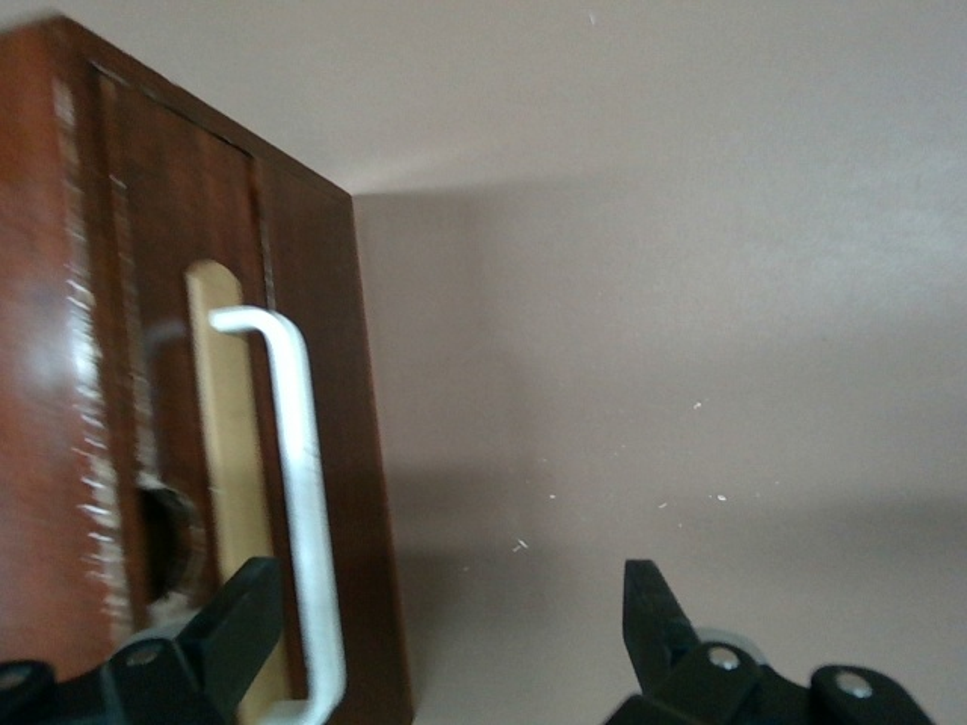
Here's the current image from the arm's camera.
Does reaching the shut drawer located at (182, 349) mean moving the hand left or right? left
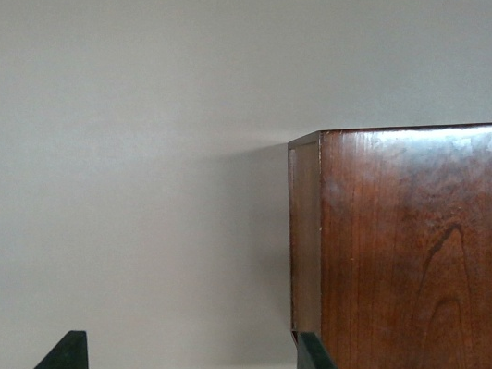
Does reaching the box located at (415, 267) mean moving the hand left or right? right
